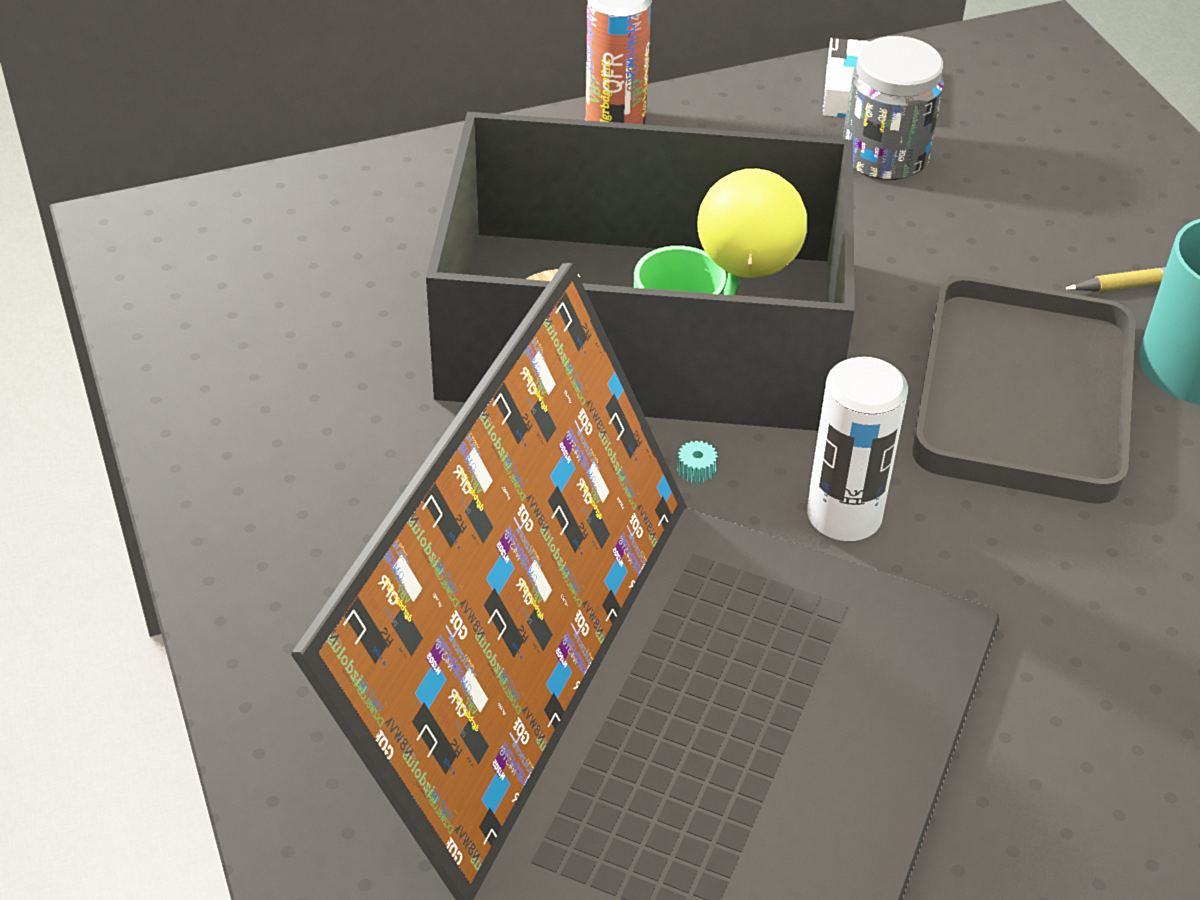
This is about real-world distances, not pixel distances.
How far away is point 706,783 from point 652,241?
523 mm

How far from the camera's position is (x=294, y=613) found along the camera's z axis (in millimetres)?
1192

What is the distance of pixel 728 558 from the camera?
3.994 ft

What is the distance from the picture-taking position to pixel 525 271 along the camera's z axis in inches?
56.58

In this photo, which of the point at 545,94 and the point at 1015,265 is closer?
the point at 1015,265

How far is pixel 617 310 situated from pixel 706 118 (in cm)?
40.1

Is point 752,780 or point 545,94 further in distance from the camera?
point 545,94

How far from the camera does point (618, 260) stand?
144.9cm

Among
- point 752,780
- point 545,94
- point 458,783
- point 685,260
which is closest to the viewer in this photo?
point 458,783

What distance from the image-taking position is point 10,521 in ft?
7.55

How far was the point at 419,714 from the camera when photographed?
39.15 inches

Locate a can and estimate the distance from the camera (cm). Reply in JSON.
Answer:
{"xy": [856, 448], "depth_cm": 117.4}

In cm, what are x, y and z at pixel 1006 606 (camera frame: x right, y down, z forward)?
(27.6, 10.6, 120.8)

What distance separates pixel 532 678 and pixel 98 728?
114.9 centimetres

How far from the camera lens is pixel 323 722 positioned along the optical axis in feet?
3.71

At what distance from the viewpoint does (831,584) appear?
3.947ft

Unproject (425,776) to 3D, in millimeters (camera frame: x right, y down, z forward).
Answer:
(-98, 183, 997)

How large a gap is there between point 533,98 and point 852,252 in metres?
0.64

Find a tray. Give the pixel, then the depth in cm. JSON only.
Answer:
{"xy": [1028, 390], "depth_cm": 135.2}
